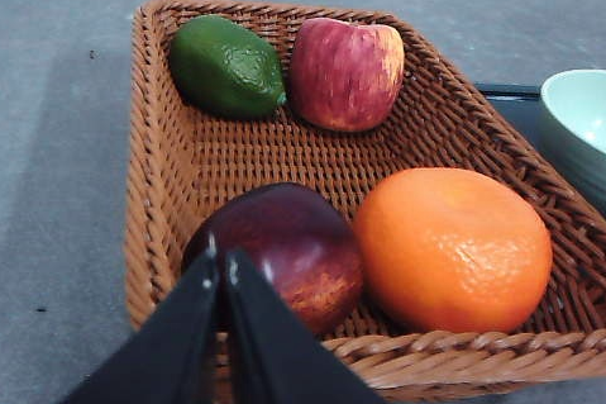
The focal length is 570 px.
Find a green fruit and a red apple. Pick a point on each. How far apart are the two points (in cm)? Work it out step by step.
Green fruit: at (227, 66), depth ≈ 34.6 cm
Red apple: at (344, 71), depth ≈ 33.5 cm
Difference in the image plane ≈ 6.9 cm
Depth difference = 34.6 - 33.5 = 1.1 cm
Total distance = √(difference in the image plane² + depth difference²) = √(6.9² + 1.1²) = 7.0 cm
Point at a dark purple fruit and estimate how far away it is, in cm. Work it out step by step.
Position in the image: (289, 251)
Opposite edges: (213, 213), (362, 285)
Size in the image = √((362 - 213)² + (285 - 213)²) = 165 px
Physical size ≈ 6.1 cm
Distance from the camera = focal length × physical size / size in the image = 570 × 6.1 / 165 = 21.1 cm
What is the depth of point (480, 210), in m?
0.22
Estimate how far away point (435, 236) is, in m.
0.22
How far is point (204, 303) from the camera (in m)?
0.10
